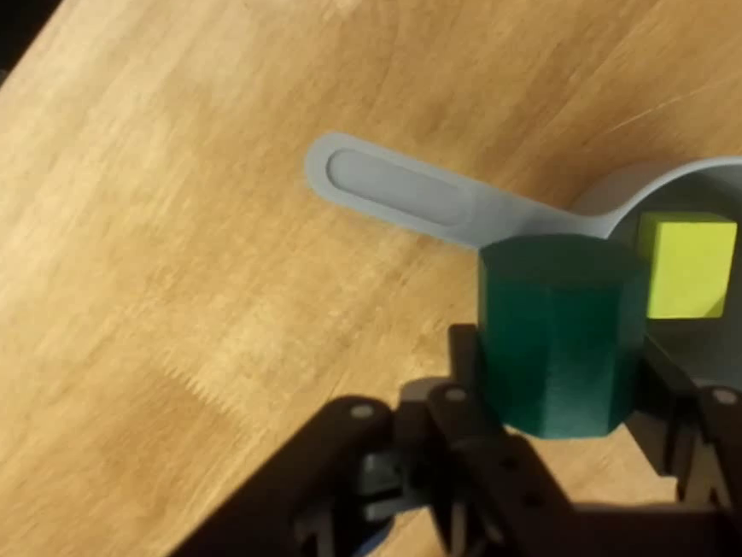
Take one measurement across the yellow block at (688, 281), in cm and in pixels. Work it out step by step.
Actual size ≈ 3.4 cm
Edge pixels: (688, 212), (688, 319)
Apparent size = 319 - 212 = 107 px
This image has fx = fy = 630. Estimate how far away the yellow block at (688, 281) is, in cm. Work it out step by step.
Depth = focal length × actual size / apparent size = 630 × 3.4 / 107 = 20.0 cm
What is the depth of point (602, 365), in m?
0.142
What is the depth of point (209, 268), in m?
0.233
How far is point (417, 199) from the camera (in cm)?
17.5
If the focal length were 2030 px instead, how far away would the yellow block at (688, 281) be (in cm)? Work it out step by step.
Depth = focal length × actual size / apparent size = 2030 × 3.4 / 107 = 64.5 cm
